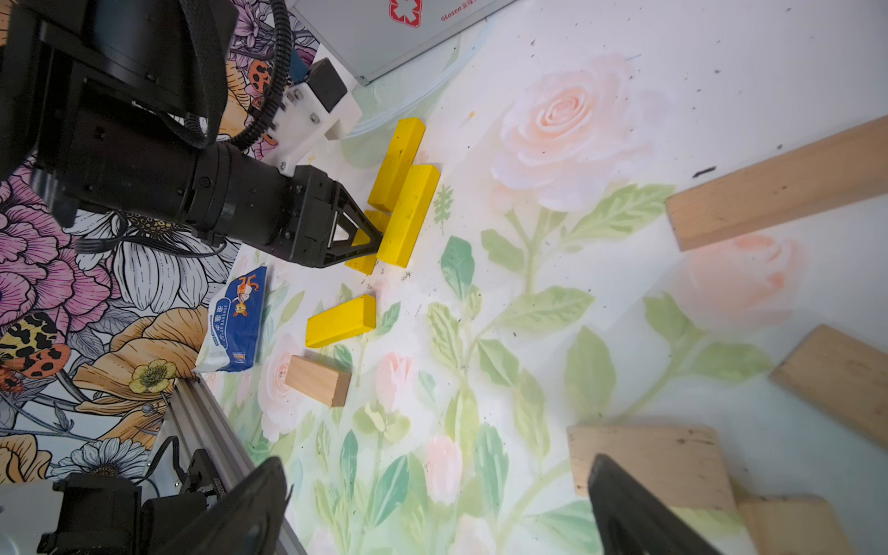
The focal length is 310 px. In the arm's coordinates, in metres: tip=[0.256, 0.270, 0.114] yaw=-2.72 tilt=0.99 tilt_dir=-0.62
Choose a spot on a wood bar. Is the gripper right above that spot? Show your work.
Wood bar: at (779, 184)
Spot straight below the gripper: (554, 441)
Offset right in the picture ≈ 0.114 m
Offset up in the picture ≈ 0.106 m
Picture right, in the arm's axes = (cos(yaw), sin(yaw)) = (cos(-2.72), sin(-2.72)) = (-0.912, -0.409)
Picture up, in the arm's axes = (-sin(yaw), cos(yaw)) = (0.409, -0.912)
Move = offset right * picture right + offset up * picture up = 0.114 * (-0.912, -0.409) + 0.106 * (0.409, -0.912) = (-0.061, -0.143) m
Goal = tip + move = (0.256, 0.270) + (-0.061, -0.143) = (0.195, 0.127) m
Length of the move = sqrt((-0.061)^2 + (-0.143)^2) = 0.155 m
Lined up (within 0.02 m)? 0.155 >= 0.02, so no
